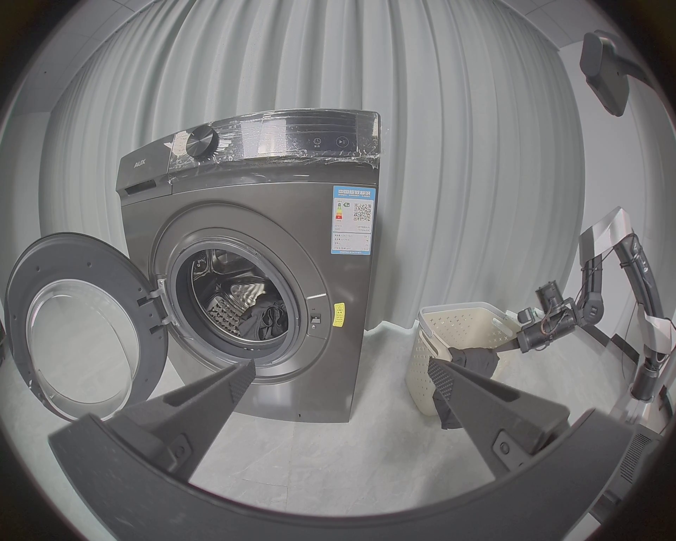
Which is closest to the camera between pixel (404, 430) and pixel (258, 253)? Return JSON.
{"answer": "pixel (258, 253)"}
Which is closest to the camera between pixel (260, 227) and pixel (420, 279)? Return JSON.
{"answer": "pixel (260, 227)"}
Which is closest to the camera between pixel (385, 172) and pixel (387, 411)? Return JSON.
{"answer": "pixel (387, 411)"}
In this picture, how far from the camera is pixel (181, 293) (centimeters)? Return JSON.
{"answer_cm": 36.3}
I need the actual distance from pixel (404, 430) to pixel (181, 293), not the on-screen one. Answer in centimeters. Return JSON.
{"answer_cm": 80.3}
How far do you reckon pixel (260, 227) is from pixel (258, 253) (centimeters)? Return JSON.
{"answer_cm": 4.7}
